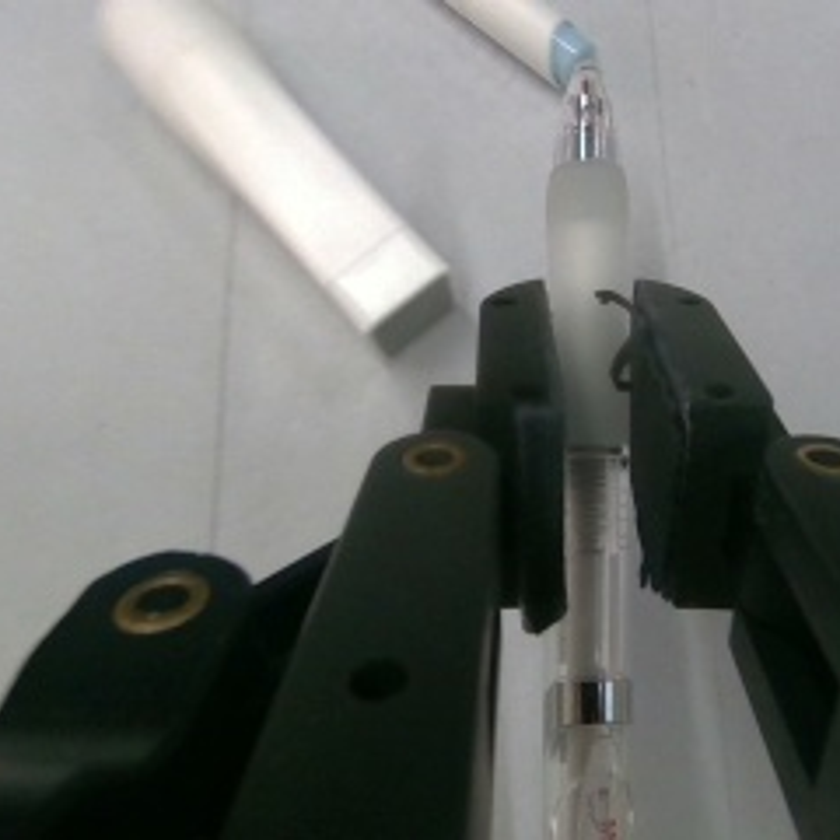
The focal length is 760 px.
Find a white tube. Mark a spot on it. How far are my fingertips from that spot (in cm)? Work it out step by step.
Where the fingertips would meet: pixel (569, 387), depth ≈ 10.8 cm
White tube: pixel (194, 64), depth ≈ 14.2 cm
Ahead = object depth - fingertip depth = 14.2 - 10.8 = 3.4 cm
Right of the fingertips ≈ -6.9 cm
Down from the fingertips ≈ -6.2 cm
Total distance = √(ahead² + right² + down²) = √(3.4² + (-6.9)² + (-6.2)²) = 9.9 cm
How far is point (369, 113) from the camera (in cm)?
16.4
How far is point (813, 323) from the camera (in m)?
0.15
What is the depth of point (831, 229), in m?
0.15
